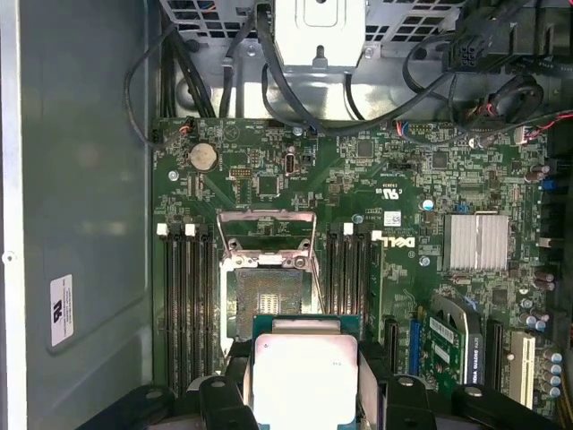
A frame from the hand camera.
[INFO] sensor-to-point at (528, 233) distance: 27.8 centimetres
[INFO] the point at (55, 73) camera range: 15.2 centimetres
[INFO] the point at (40, 346) depth from viewpoint: 15.1 centimetres
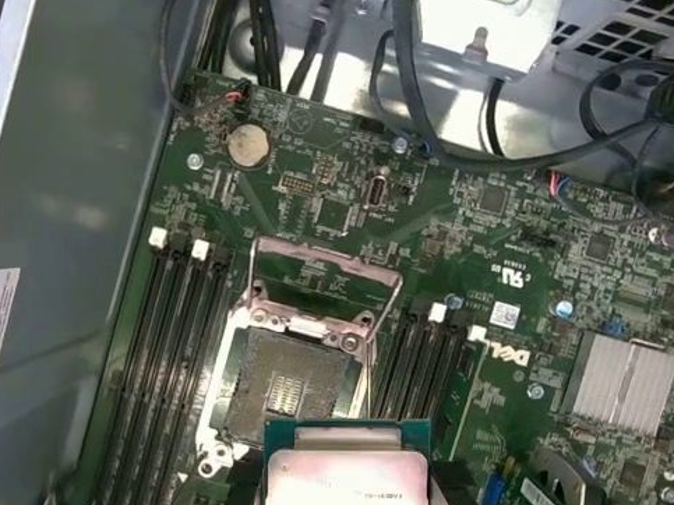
[INFO] sensor-to-point at (667, 401) distance: 28.5 centimetres
[INFO] the point at (138, 292) camera range: 27.3 centimetres
[INFO] the point at (172, 6) depth from viewpoint: 23.1 centimetres
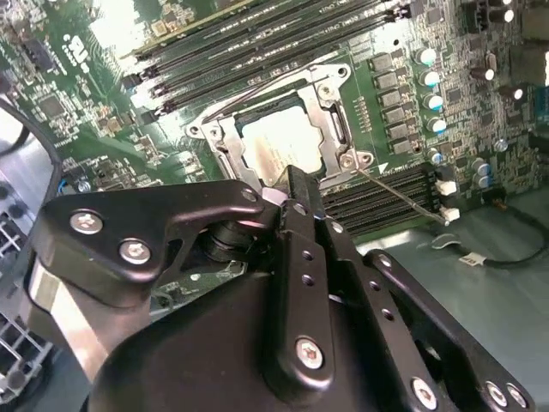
[INFO] sensor-to-point at (513, 358) distance: 14.9 centimetres
[INFO] the point at (329, 381) camera range: 6.0 centimetres
[INFO] the point at (410, 398) depth from viewpoint: 6.2 centimetres
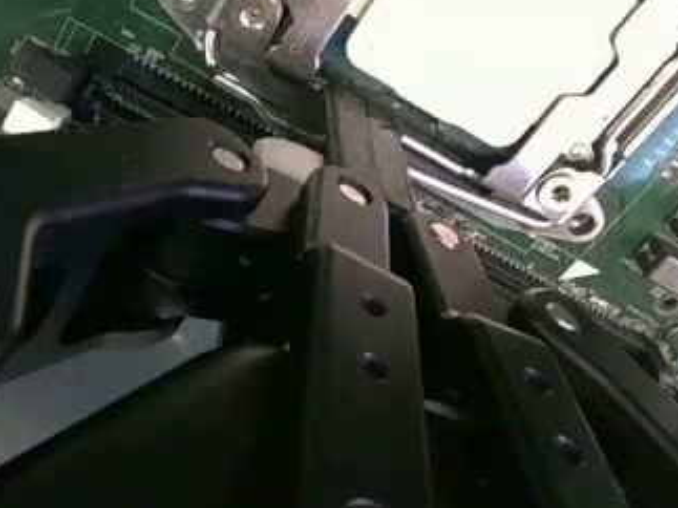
[INFO] sensor-to-point at (372, 3) distance: 14.2 centimetres
[INFO] the point at (70, 15) camera range: 14.9 centimetres
[INFO] the point at (586, 68) depth from viewpoint: 15.3 centimetres
